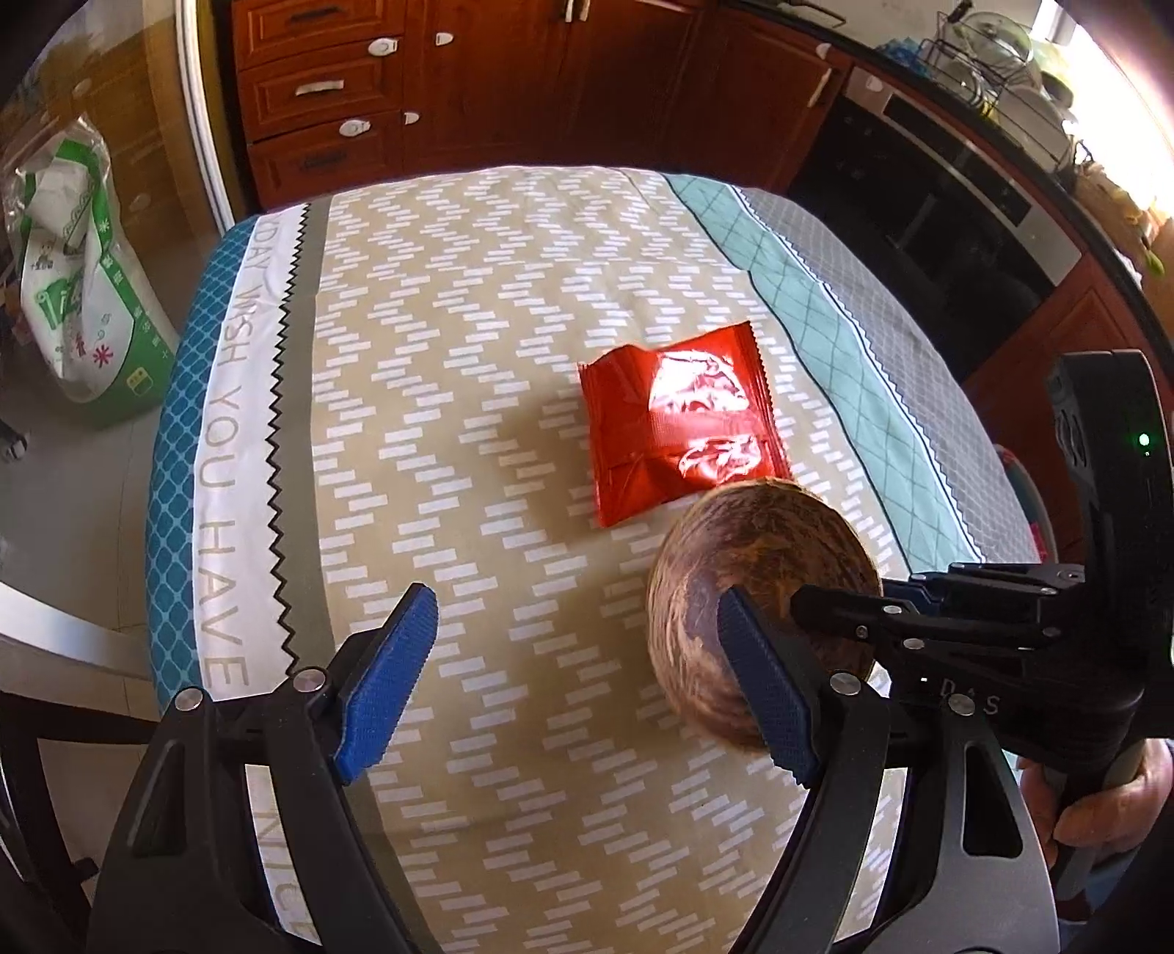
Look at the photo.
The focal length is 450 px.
> Can you estimate how wide the shiny red snack wrapper actually is?
~6 cm
> hey which is further back, the shiny red snack wrapper or the patterned tablecloth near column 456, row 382
The patterned tablecloth
